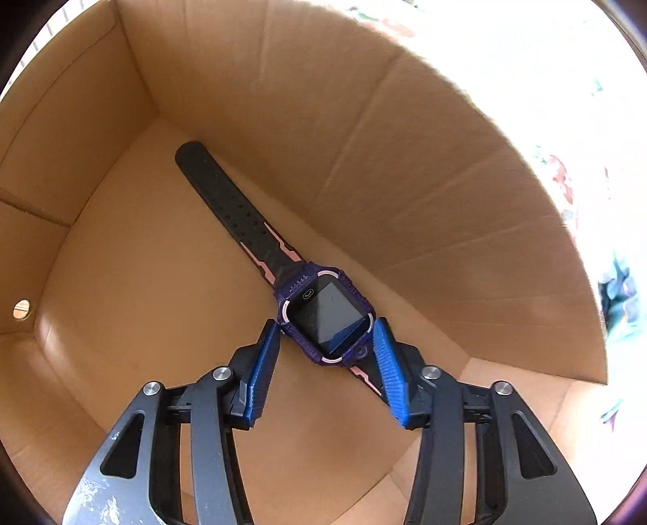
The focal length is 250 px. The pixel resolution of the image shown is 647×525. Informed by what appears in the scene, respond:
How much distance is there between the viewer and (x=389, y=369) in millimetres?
84

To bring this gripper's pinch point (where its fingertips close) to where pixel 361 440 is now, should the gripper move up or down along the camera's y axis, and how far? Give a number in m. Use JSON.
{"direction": "down", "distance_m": 0.067}

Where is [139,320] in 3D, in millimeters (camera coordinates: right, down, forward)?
(-100, 29, 98)

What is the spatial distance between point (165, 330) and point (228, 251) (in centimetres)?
5.3

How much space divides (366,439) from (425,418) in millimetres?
84

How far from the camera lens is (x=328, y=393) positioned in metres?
0.12

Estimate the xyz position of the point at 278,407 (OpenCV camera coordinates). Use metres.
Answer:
(-0.027, 0.074, 0.112)

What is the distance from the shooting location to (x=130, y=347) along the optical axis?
95 millimetres

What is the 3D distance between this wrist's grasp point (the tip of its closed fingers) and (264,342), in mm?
46

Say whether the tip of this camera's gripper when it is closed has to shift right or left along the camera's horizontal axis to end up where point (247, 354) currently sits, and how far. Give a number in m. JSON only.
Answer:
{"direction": "left", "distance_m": 0.032}

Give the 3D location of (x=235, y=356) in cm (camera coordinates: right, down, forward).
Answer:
(-3.6, 3.4, 8.4)

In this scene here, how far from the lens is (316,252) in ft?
0.41

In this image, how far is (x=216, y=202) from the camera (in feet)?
0.36

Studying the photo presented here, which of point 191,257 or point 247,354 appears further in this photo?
point 191,257

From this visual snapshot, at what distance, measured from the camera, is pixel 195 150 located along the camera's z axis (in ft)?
0.36

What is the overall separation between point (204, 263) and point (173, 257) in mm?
18

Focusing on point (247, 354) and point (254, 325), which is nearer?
point (247, 354)

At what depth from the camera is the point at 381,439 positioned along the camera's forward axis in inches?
4.78

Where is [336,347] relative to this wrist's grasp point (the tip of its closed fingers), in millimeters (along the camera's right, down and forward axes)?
(2, 0, -21)

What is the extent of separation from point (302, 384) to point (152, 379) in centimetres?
8.4

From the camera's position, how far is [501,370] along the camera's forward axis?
11.2cm

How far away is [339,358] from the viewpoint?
4.20 inches

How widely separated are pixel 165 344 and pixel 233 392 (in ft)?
0.21

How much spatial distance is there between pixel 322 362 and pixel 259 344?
1.20 inches
